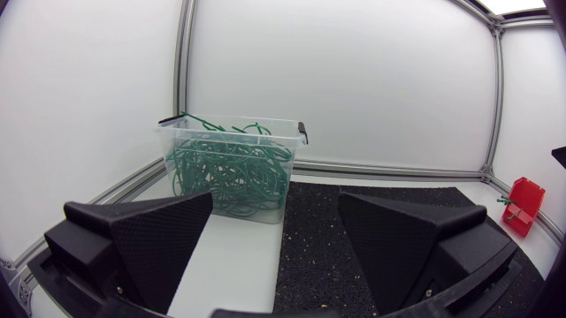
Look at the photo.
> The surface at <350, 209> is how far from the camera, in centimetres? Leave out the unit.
9.1
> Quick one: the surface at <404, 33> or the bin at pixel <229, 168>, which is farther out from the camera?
surface at <404, 33>
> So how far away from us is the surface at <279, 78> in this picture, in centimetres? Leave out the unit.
59.3
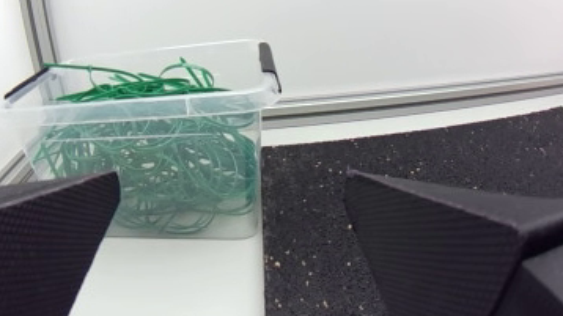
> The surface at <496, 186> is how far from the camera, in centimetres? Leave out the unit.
39.8
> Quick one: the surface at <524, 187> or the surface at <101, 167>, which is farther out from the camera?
surface at <524, 187>
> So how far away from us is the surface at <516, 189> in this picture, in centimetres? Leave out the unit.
38.6
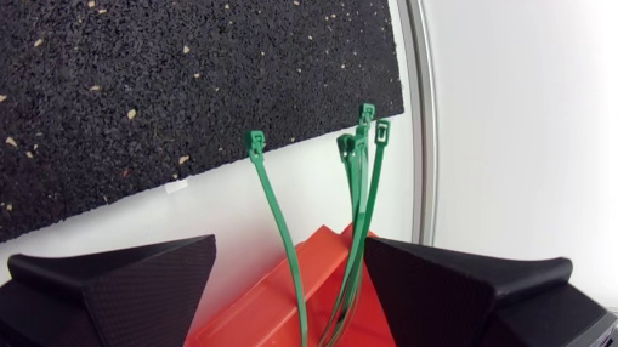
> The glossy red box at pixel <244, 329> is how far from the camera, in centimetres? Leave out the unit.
11.8
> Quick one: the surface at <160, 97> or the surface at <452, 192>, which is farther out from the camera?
surface at <452, 192>
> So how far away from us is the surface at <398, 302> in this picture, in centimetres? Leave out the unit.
8.2
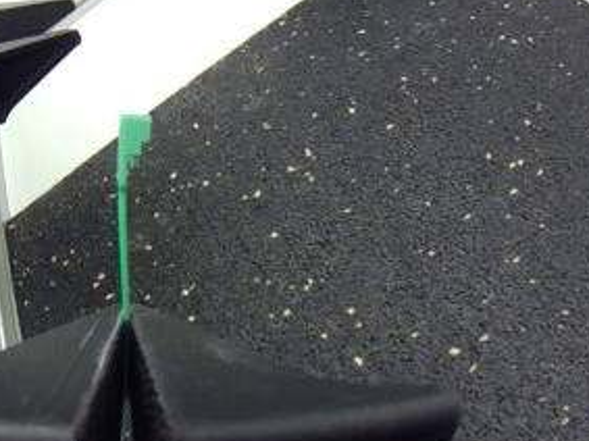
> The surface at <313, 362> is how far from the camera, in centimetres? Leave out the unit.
28.7
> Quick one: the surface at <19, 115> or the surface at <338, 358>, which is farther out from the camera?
surface at <19, 115>
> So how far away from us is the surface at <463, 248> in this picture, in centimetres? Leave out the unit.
29.3
